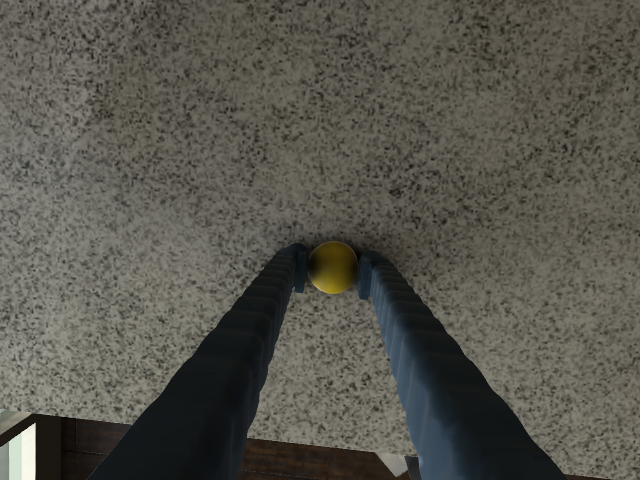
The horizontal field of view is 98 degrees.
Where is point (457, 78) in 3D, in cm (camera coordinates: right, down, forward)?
(14.5, -17.0, 29.4)

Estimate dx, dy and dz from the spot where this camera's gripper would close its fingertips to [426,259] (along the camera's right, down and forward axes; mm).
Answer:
(106, -10, 12)

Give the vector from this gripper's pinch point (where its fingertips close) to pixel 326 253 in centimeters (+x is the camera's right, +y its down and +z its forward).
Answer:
(-0.7, -1.8, -1.2)

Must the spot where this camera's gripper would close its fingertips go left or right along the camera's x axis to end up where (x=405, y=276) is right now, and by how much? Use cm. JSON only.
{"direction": "right", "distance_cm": 8.3}

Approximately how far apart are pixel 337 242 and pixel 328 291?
0.053 metres

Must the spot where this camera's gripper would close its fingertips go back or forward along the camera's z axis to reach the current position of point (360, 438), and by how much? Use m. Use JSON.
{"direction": "forward", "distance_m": 0.034}

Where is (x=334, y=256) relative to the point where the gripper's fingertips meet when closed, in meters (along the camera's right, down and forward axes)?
(0.001, -0.015, -0.015)

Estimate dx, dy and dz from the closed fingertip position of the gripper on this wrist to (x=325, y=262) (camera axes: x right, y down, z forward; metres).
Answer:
(-0.008, -0.009, -0.015)

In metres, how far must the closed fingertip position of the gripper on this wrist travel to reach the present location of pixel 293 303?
0.064

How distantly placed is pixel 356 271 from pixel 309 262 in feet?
0.168

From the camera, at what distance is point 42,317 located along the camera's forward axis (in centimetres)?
33.2

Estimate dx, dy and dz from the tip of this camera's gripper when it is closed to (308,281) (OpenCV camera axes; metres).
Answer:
(-0.027, 0.015, 0.018)

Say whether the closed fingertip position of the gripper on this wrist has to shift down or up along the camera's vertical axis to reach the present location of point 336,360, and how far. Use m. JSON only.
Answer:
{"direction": "down", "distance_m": 0.109}

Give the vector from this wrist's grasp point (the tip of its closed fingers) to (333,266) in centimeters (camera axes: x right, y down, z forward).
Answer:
(0.0, -0.5, -1.7)

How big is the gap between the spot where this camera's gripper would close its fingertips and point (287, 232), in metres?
0.066

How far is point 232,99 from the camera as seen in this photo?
303 millimetres

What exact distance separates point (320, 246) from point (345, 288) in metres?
0.052

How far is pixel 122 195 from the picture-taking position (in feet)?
1.037

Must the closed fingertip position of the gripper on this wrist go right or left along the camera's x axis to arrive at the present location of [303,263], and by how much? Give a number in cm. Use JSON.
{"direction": "left", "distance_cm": 3.0}

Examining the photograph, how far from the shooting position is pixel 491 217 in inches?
12.07
